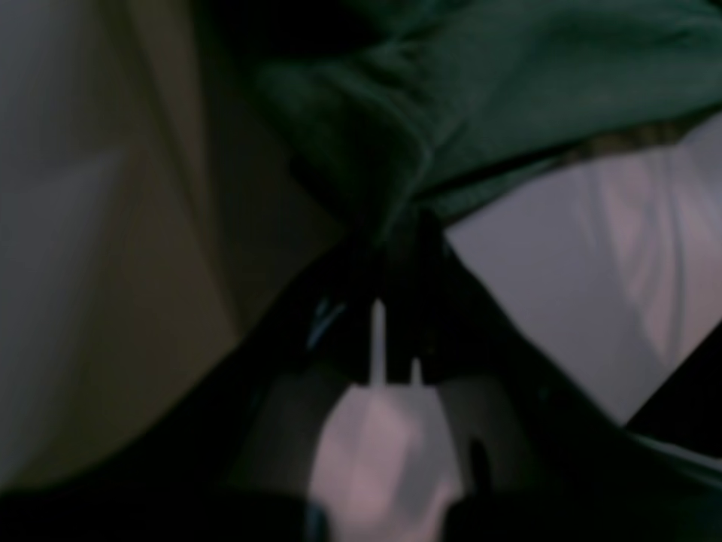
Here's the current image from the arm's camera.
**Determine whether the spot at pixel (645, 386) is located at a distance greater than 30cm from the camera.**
no

